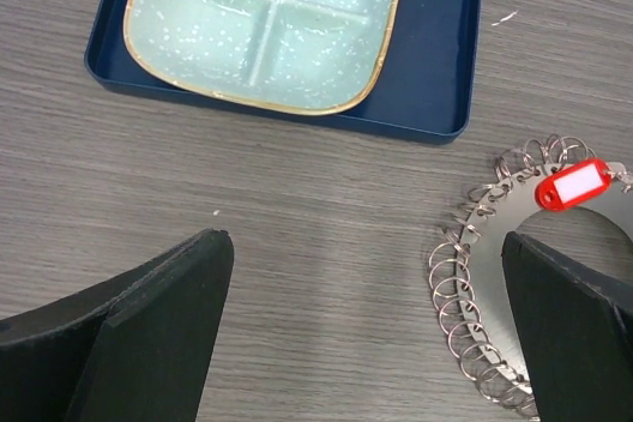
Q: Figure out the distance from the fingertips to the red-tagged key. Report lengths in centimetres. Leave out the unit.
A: 18.2
